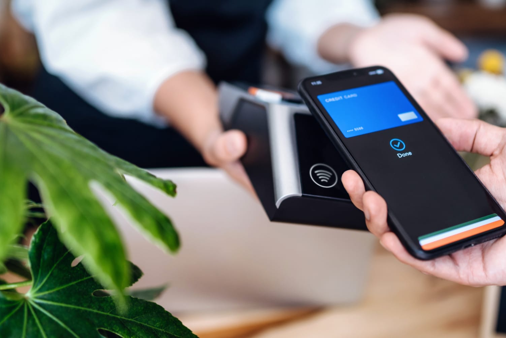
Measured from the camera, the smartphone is 36 cm away.
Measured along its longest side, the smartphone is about 13 cm.
